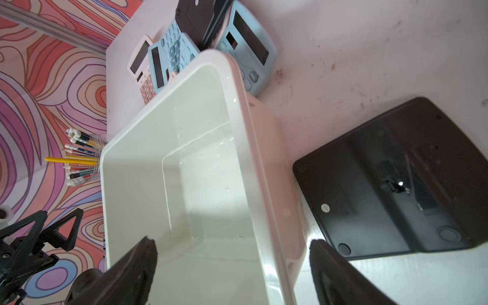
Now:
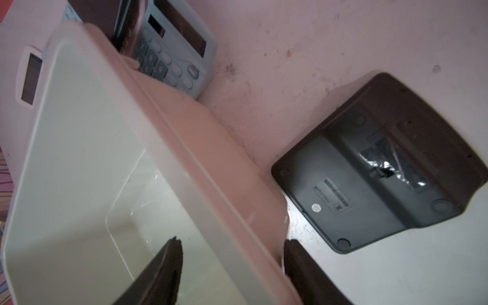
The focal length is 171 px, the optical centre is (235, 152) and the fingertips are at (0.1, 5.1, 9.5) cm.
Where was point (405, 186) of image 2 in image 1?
[414, 205]
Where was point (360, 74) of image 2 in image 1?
[398, 95]
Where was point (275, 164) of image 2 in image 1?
[297, 161]
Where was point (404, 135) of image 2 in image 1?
[422, 157]
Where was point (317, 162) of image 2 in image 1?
[334, 165]
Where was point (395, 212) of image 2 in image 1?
[401, 230]
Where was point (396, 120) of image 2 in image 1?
[421, 142]
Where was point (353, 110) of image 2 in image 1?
[379, 125]
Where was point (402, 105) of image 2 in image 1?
[430, 129]
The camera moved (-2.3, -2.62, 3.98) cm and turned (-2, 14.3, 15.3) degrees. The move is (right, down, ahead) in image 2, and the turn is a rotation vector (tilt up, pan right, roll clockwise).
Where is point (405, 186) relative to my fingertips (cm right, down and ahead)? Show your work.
Same point in image 1: (414, 205)
Lens distortion: small
Without the rotation = (414, 205) rotated by (2, -14.3, -15.3) degrees = (347, 155)
Disparity in x = 347 - 405 = -58 px
Pixels from centre = 347 - 235 = 112 px
Depth = (focal length · move right - pixels from centre · move ahead) / disparity = (171 · (-2.3) - 112 · 3.98) / (-58) = (-393.3 - 445.76) / (-58) = -839.06 / (-58) = 14.5 cm
Right of the camera ≈ 14.5 cm
Down from the camera ≈ 2.7 cm
Offset = (right, down, depth) - fingertips = (14.5, 2.7, 14.5) - (0.1, 5.1, 9.5) = (14.4, -2.4, 5.0) cm
Between the fingers? no
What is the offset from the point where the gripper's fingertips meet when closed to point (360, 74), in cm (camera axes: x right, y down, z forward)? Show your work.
Same point in image 1: (398, 95)
Lens distortion: small
Without the rotation = (398, 95) rotated by (2, -14.3, -15.3) degrees = (316, 68)
Disparity in x = 316 - 360 = -44 px
Pixels from centre = 316 - 235 = 81 px
Depth = (focal length · move right - pixels from centre · move ahead) / disparity = (171 · (-2.3) - 81 · 3.98) / (-44) = (-393.3 - 322.38) / (-44) = -715.68 / (-44) = 16.3 cm
Right of the camera ≈ 12.0 cm
Down from the camera ≈ -6.9 cm
Offset = (right, down, depth) - fingertips = (12.0, -6.9, 16.3) - (0.1, 5.1, 9.5) = (11.9, -12.0, 6.8) cm
Between the fingers? no
